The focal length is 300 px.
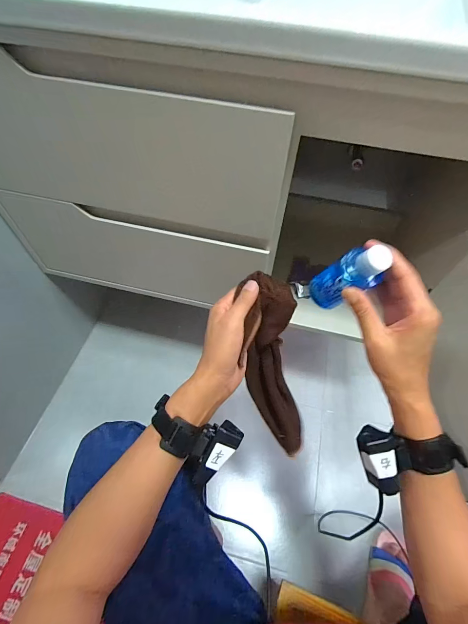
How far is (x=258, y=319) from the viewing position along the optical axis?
356 millimetres

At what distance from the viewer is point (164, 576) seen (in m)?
0.34

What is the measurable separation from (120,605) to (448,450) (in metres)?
0.37

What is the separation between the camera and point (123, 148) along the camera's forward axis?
73.6 cm

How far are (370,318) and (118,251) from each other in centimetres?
63.3

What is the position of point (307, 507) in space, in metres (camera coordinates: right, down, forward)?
(0.188, 0.501, 0.770)

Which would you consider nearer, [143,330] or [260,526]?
[260,526]

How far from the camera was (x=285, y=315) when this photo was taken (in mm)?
366

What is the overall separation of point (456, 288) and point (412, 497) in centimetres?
30.1

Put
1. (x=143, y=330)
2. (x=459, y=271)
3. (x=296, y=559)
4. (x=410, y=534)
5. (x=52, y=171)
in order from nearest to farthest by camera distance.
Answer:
1. (x=410, y=534)
2. (x=459, y=271)
3. (x=52, y=171)
4. (x=296, y=559)
5. (x=143, y=330)

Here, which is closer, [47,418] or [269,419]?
[269,419]

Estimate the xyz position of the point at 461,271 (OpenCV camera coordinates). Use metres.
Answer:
(0.336, -0.060, 0.444)

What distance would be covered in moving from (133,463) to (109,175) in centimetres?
68.5

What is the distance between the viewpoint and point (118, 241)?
0.74 meters

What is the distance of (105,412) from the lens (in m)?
0.89

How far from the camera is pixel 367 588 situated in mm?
672

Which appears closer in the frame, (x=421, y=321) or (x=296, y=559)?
(x=421, y=321)

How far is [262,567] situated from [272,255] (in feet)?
2.35

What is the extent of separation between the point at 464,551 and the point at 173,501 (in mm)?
319

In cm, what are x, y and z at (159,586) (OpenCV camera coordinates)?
(-8.4, 31.1, 34.0)

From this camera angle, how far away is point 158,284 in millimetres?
855

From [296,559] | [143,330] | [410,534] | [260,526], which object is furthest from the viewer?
[143,330]

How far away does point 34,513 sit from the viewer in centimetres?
72.6
